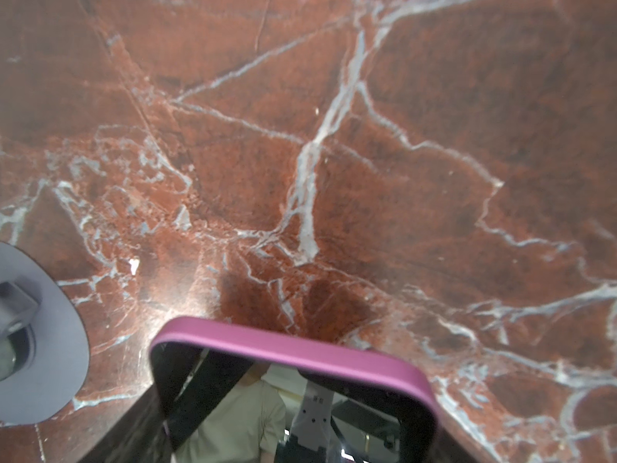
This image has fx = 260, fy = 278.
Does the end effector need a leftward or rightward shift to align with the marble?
right
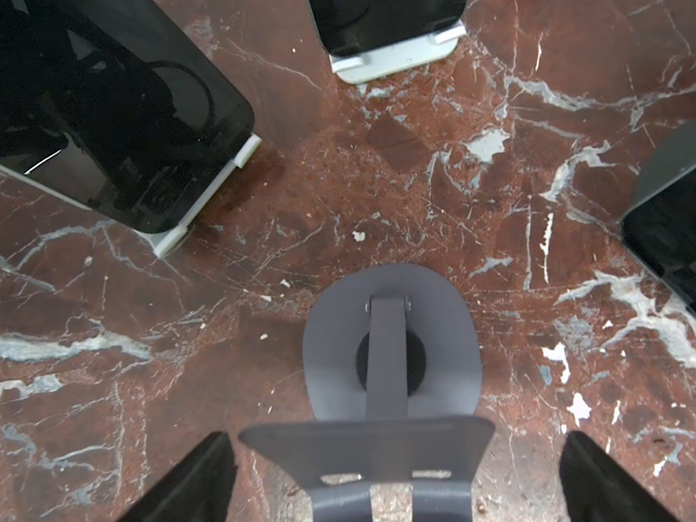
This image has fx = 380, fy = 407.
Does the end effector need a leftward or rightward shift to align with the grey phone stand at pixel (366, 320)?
left
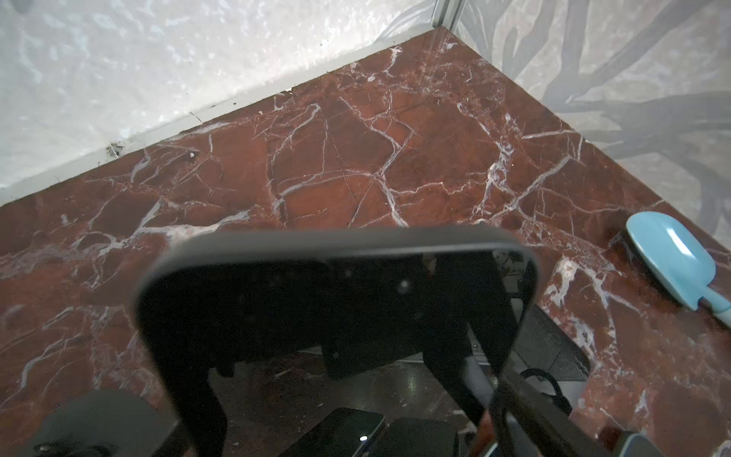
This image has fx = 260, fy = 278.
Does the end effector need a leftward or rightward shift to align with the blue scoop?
right
